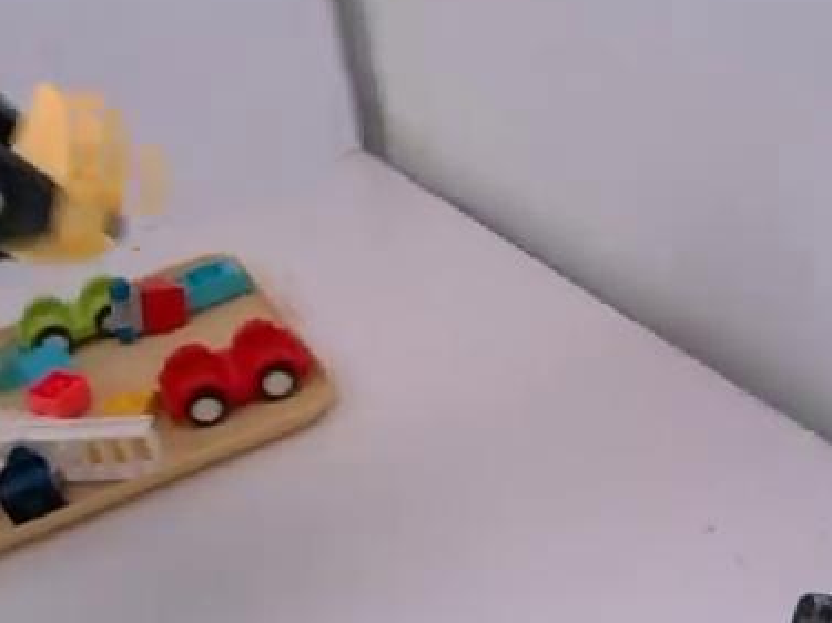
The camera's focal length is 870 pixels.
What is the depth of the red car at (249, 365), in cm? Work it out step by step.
Physical size ≈ 9.7 cm
Edges: (162, 399), (303, 345)
Apparent size = √((303 − 162)² + (399 − 345)²) = 151 px
Distance from the camera = focal length × physical size ÷ apparent size = 870 × 9.7 ÷ 151 = 55.9 cm
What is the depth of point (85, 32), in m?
0.765
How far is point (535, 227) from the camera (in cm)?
69.8
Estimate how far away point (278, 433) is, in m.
0.540
